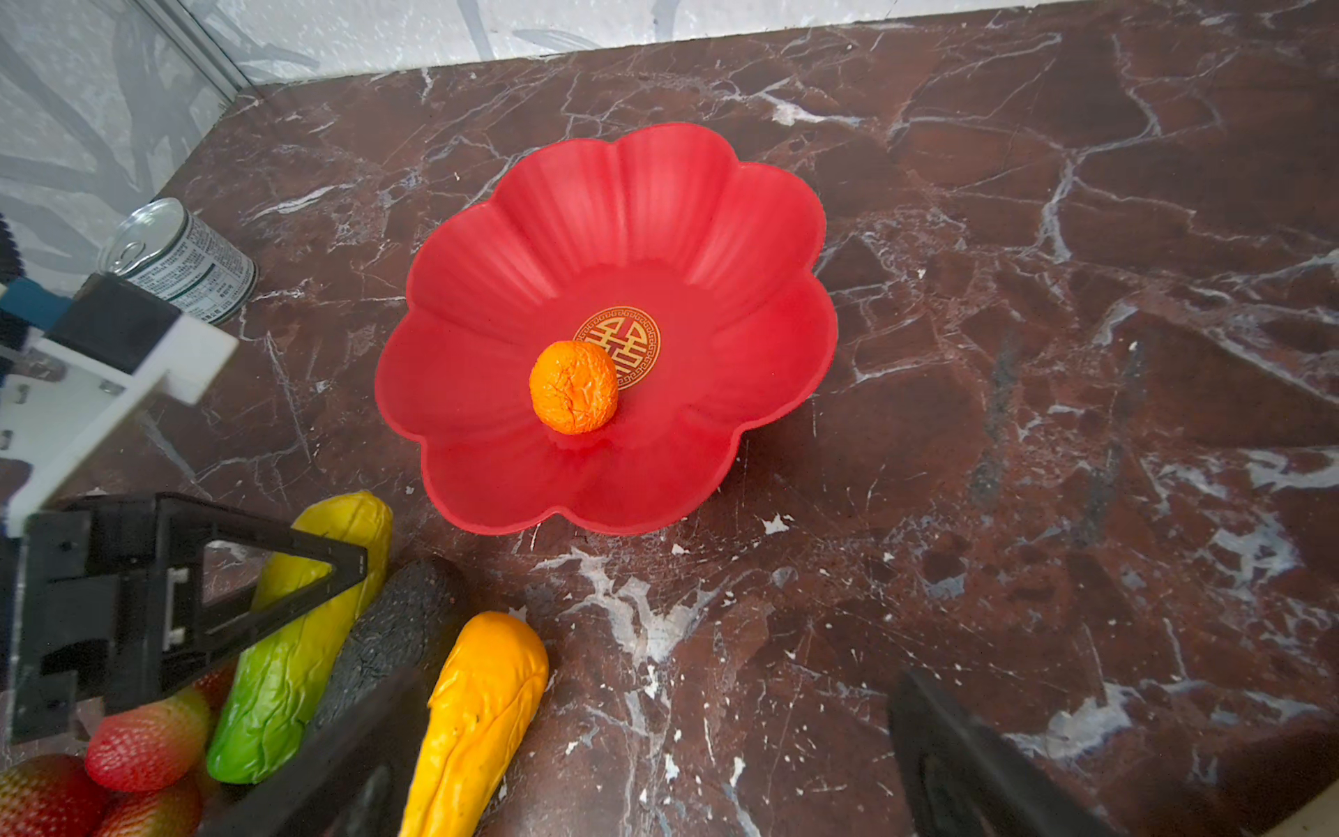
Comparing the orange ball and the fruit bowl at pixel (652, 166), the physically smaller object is the orange ball.
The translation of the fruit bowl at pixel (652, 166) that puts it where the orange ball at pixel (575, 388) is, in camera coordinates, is 4.0cm to the left, 13.8cm down and 6.0cm back.
